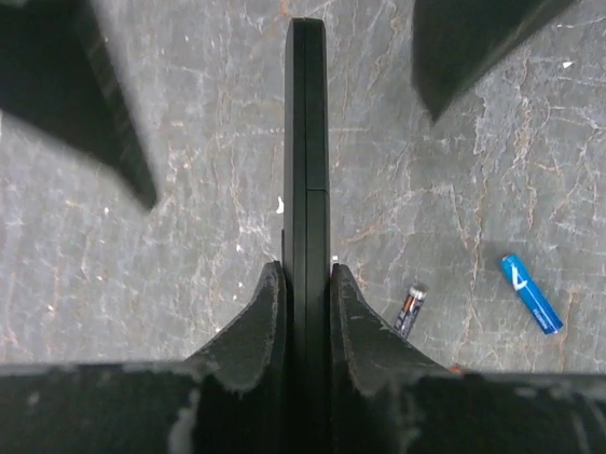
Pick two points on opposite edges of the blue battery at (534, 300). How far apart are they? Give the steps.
True size ~ 4.4 cm
Edges: (505, 256), (555, 332)
Size in pixels = sqrt((555 - 505)**2 + (332 - 256)**2) = 91 px
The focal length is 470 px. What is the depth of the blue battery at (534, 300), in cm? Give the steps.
Distance = focal length * true size / size in pixels = 470 * 4.4 / 91 = 22.7 cm
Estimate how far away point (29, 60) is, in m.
0.063
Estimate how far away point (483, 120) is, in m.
0.252
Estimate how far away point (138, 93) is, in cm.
38.0
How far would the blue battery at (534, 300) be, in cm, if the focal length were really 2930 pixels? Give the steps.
Distance = focal length * true size / size in pixels = 2930 * 4.4 / 91 = 141.7 cm
